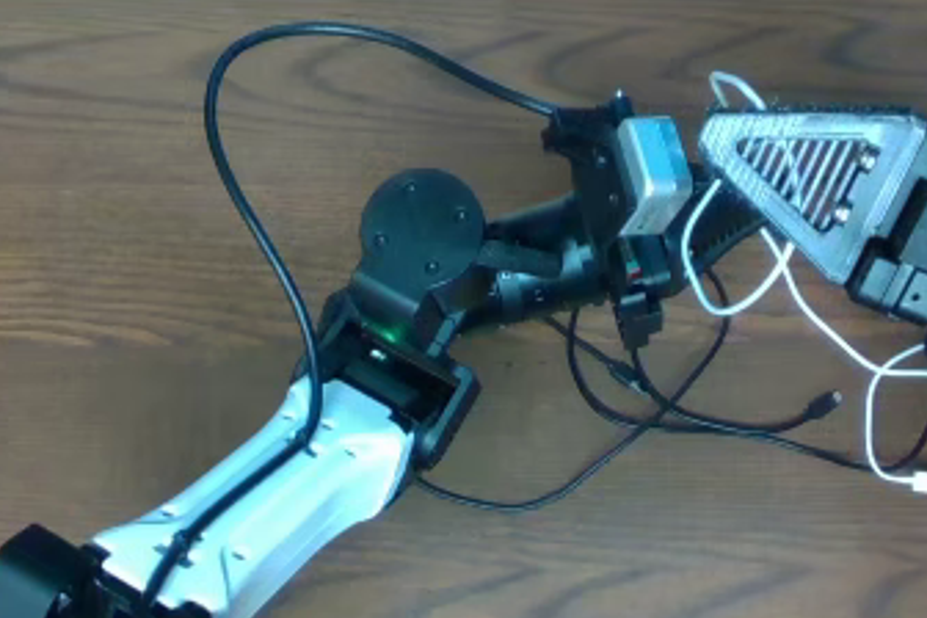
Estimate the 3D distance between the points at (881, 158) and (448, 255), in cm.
18.5
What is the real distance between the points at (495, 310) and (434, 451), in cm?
7.7
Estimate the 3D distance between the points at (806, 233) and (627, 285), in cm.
13.2
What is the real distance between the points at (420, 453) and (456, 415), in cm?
2.8
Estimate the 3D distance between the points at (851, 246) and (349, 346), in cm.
25.9
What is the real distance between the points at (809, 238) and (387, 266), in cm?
18.3
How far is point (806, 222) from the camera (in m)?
0.486
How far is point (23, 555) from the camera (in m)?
0.456
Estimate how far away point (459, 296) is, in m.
0.585
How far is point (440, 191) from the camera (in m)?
0.563
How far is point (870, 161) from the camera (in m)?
0.478
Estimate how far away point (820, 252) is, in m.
0.485
